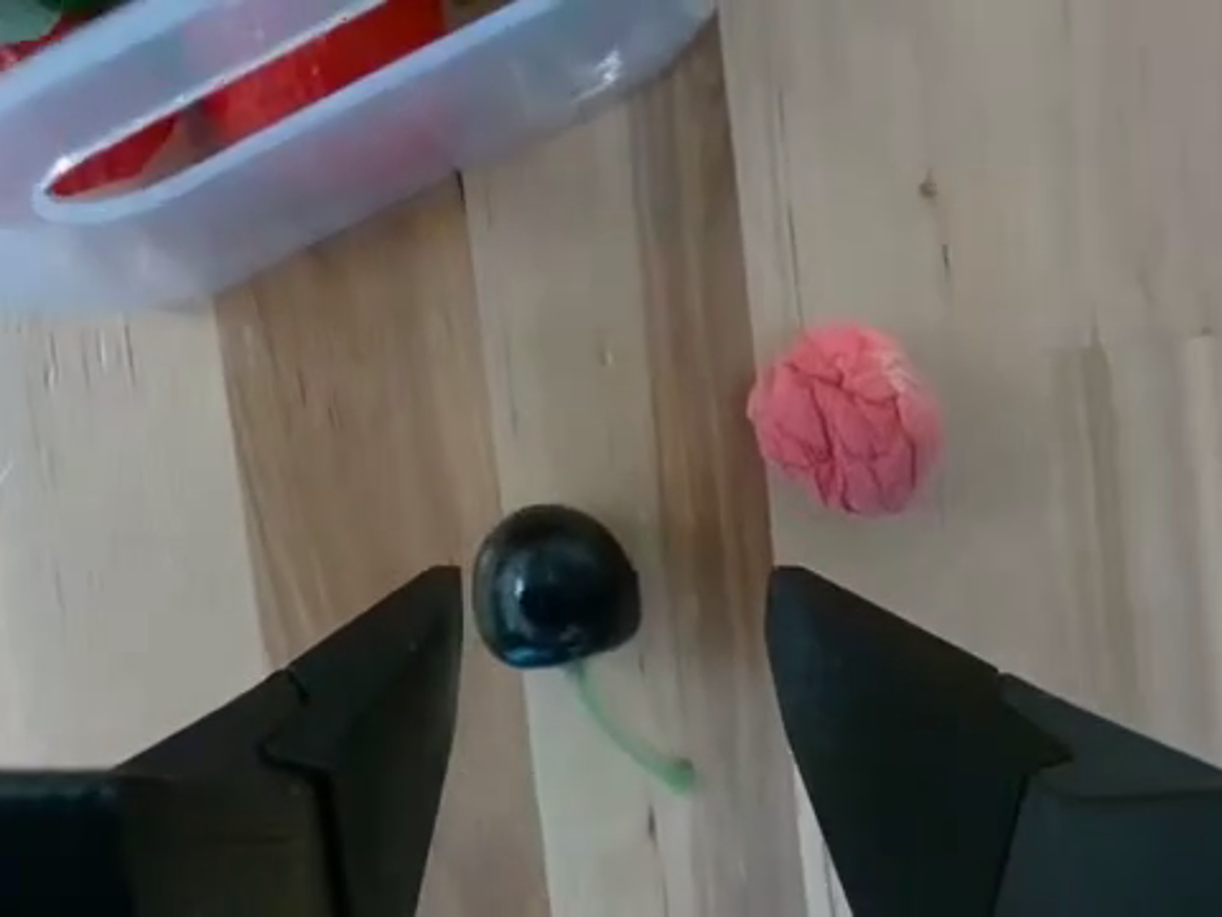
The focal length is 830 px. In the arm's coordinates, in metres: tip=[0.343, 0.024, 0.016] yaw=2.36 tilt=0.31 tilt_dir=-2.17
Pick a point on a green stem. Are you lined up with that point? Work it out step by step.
Green stem: at (619, 732)
Where the gripper would land: (629, 586)
Error right in the picture ~ -0.002 m
Error up in the picture ~ -0.025 m
Picture right, in the arm's axes = (cos(yaw), sin(yaw)) = (cos(2.36), sin(2.36)) = (-0.710, 0.704)
Picture up, in the arm's axes = (-sin(yaw), cos(yaw)) = (-0.704, -0.710)
Move = error right * picture right + error up * picture up = -0.002 * (-0.710, 0.704) + (-0.025) * (-0.704, -0.710) = (0.019, 0.016) m
New position = tip + move = (0.343, 0.024) + (0.019, 0.016) = (0.362, 0.040) m
Distance to move = sqrt(0.019**2 + 0.016**2) = 0.025 m
Lined up (within 0.02 m)? 0.025 >= 0.02, so no
